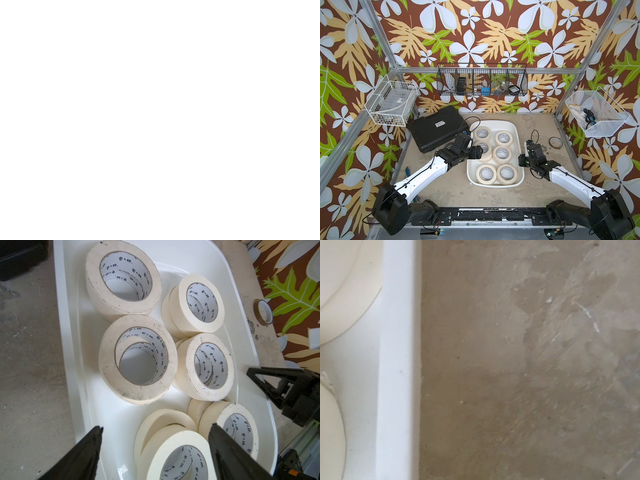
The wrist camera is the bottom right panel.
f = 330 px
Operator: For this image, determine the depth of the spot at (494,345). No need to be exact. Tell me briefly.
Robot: About 19 centimeters.
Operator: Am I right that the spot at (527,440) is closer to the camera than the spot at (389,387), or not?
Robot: no
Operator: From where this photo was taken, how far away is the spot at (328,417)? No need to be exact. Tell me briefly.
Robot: 14 centimeters.
